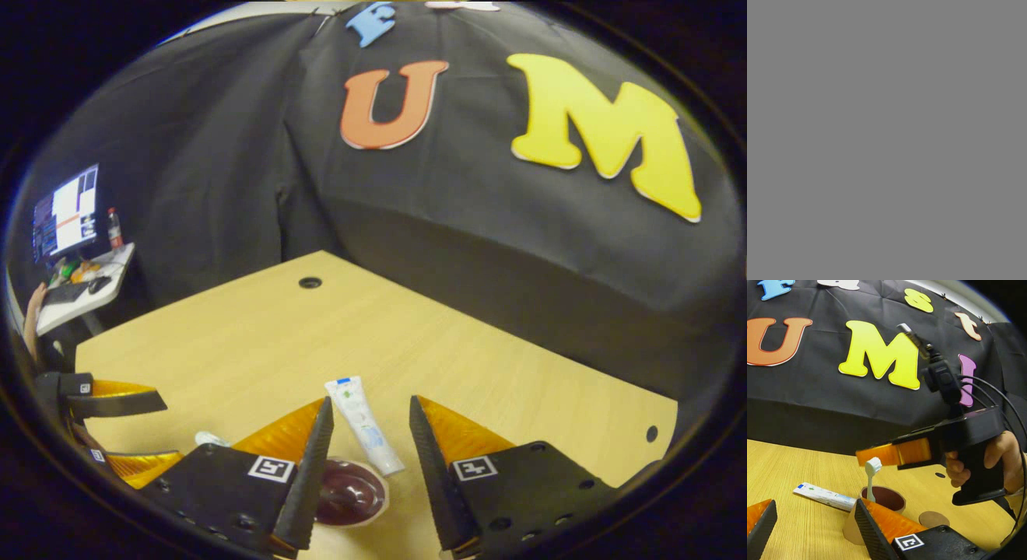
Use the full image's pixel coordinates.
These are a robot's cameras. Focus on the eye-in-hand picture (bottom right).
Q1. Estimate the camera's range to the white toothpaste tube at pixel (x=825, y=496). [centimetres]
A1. 27.0 cm

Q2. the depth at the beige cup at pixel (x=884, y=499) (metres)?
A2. 0.241 m

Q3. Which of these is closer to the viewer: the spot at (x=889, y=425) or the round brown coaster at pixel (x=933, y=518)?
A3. The round brown coaster at pixel (x=933, y=518)

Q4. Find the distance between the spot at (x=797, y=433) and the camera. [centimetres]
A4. 50.9 cm

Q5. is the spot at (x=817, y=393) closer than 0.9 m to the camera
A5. Yep

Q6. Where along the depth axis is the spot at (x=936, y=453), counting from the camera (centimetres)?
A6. 18.3 cm

